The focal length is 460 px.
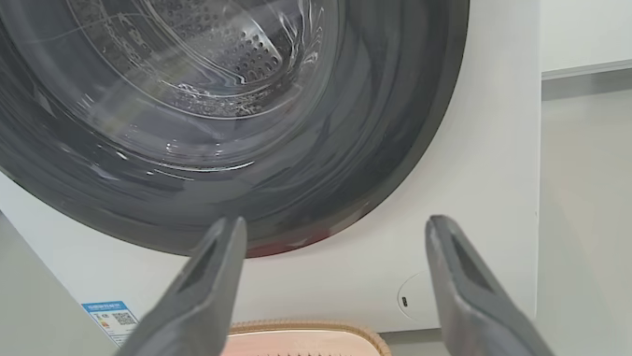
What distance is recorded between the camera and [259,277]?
53.3cm

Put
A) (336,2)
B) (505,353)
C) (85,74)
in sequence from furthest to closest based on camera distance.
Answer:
1. (85,74)
2. (336,2)
3. (505,353)

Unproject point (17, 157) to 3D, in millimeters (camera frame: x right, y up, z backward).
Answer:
(-290, 19, -470)

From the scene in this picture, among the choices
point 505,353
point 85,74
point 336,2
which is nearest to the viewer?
point 505,353

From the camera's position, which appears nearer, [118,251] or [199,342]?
[199,342]

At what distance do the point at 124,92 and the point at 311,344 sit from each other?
318 mm

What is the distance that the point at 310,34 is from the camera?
39.1cm

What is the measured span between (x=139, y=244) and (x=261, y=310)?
0.168m

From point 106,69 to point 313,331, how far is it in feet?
1.074

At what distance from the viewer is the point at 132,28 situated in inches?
17.43

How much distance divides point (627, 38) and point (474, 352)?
1066mm

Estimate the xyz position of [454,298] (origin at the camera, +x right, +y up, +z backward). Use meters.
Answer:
(0.027, -0.023, -0.087)

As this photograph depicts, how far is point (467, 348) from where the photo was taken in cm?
8.2

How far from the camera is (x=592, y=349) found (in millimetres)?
507

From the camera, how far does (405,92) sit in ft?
1.195

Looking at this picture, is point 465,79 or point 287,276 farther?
point 287,276

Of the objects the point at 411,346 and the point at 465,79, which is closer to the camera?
the point at 465,79

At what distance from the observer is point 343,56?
37.6cm

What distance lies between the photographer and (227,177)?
1.468 ft

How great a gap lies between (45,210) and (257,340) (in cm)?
27.2

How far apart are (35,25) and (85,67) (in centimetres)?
5.1

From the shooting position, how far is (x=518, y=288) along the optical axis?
49.7 cm

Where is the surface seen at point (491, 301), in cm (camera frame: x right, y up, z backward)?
(3.3, -2.3, -8.3)
